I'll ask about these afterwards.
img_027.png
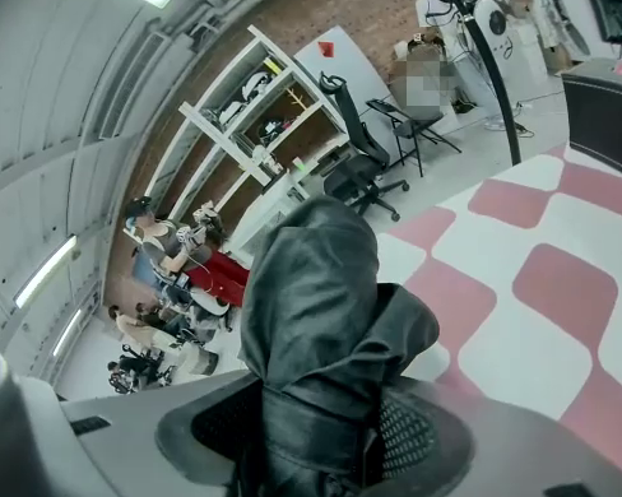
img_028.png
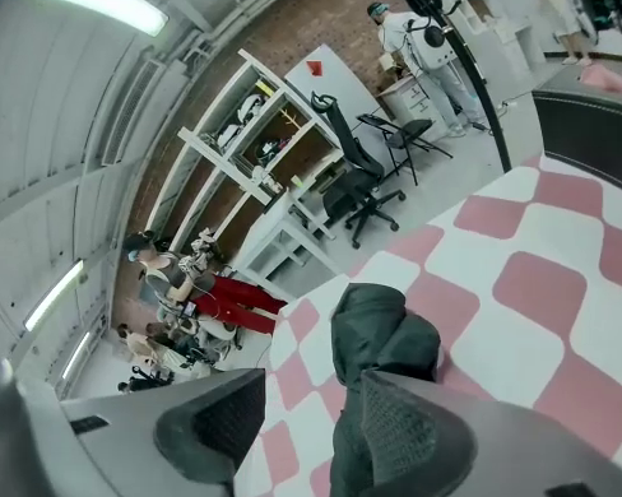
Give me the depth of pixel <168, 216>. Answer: 2.81 meters
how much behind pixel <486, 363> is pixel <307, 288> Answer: 1.93 meters
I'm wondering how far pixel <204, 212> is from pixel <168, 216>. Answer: 0.65 meters
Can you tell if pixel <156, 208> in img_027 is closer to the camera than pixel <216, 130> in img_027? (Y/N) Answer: N
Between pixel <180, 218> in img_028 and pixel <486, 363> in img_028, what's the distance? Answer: 3.66 meters
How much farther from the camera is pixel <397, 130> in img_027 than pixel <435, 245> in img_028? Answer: 1.45 meters
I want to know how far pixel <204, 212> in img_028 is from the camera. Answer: 2.87 meters
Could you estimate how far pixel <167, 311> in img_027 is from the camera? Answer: 3.46 meters
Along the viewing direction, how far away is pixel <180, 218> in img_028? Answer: 2.89 meters
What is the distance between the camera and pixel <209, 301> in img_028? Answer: 1.36 meters
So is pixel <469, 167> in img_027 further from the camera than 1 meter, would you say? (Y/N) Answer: Y
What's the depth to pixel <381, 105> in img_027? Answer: 1.40 meters
